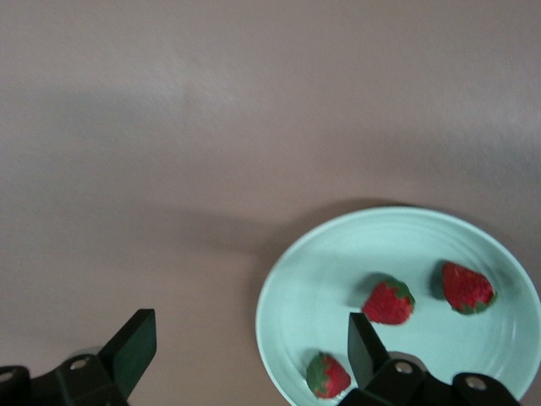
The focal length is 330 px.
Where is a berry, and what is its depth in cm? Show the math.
Location: (328, 374)
Edges: (310, 389), (340, 364)
Size in pixels = sqrt((340 - 310)^2 + (389 - 364)^2) = 39 px
Actual size ≈ 3.1 cm
Depth = focal length * actual size / size in pixels = 330 * 3.1 / 39 = 26.2 cm
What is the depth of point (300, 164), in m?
0.243
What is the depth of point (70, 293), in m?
0.309
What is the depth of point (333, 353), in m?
0.272
